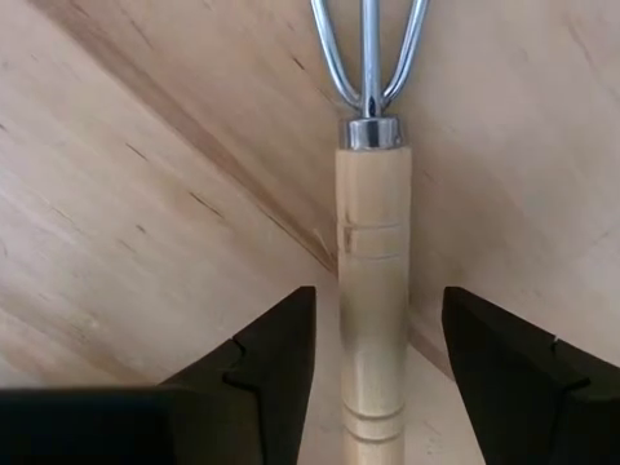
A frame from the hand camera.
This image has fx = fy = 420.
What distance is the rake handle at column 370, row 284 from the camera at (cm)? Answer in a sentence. Measured from the camera, the rake handle at column 370, row 284 is 9.8 centimeters away.
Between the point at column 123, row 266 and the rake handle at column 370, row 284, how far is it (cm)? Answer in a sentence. The distance from the rake handle at column 370, row 284 to the point at column 123, row 266 is 7.0 centimeters.
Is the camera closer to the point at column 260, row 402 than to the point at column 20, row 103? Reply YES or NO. YES
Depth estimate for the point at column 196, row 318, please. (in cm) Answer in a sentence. The point at column 196, row 318 has a depth from the camera of 12.2 centimeters.
